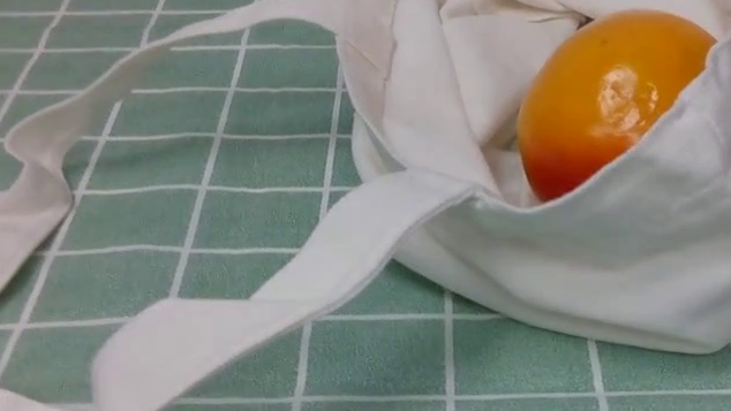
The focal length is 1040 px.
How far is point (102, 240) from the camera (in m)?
0.380
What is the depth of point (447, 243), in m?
0.320
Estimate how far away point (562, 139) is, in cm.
33.6
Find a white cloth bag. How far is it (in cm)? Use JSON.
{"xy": [650, 215], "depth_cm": 27.6}
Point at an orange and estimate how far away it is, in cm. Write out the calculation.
Pixel: (605, 96)
Opposite edges: (525, 170), (675, 15)
Apparent size = sqrt((675 - 525)**2 + (170 - 15)**2) = 216 px
Physical size ~ 7.0 cm
Distance from the camera = focal length * physical size / apparent size = 1040 * 7.0 / 216 = 33.7 cm
